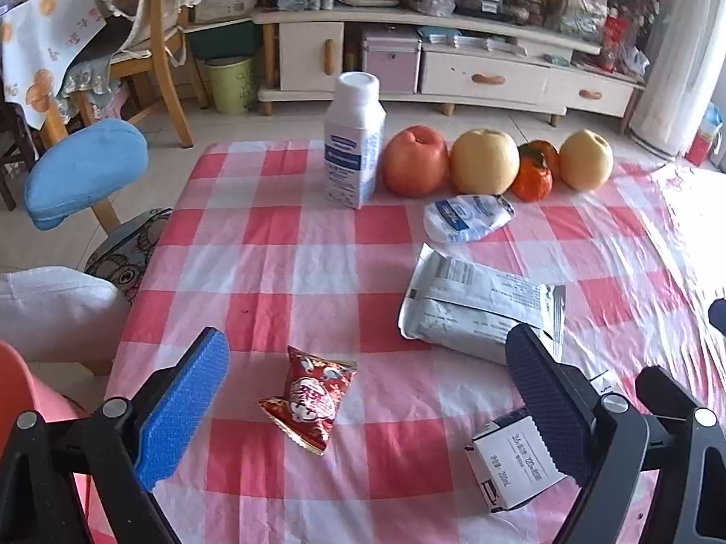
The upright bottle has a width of six centimetres.
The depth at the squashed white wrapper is thirty-five centimetres.
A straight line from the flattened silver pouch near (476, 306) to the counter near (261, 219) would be twenty-three centimetres long.
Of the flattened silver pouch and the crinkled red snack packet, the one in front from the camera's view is the crinkled red snack packet.
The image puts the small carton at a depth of eighteen centimetres.
